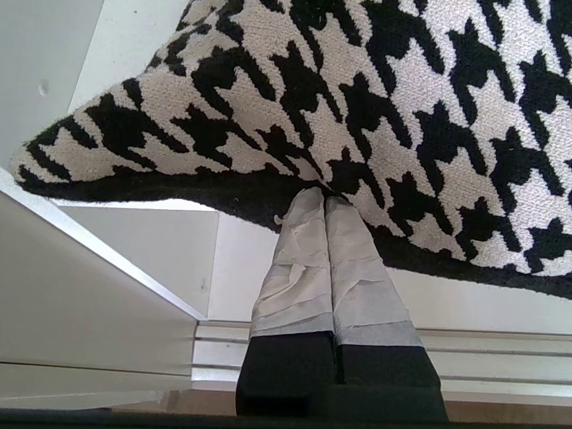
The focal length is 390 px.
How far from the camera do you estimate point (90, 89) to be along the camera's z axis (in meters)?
0.227

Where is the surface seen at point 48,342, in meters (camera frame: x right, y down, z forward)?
(-0.146, 0.079, 0.236)

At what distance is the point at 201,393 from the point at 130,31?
1.835ft

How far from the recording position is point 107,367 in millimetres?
317

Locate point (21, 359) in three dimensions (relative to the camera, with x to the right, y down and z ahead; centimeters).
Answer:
(-14.7, 8.0, 21.1)

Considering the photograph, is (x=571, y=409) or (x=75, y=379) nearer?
(x=75, y=379)

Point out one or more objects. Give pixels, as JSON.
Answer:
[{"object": "cushion", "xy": [408, 108]}]

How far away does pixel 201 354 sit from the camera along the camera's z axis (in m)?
0.599

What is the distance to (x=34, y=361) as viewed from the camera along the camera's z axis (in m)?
0.223

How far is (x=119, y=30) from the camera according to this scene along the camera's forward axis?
24.9 centimetres

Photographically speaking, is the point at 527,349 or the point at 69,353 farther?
the point at 527,349

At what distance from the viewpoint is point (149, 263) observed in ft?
1.135

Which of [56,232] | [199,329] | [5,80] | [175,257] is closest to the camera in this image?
[5,80]

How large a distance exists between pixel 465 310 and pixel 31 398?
60.1cm

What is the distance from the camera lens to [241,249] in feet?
2.138

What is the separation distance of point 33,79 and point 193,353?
49.9cm

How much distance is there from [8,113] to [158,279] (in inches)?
9.06

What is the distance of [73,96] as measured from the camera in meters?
0.212
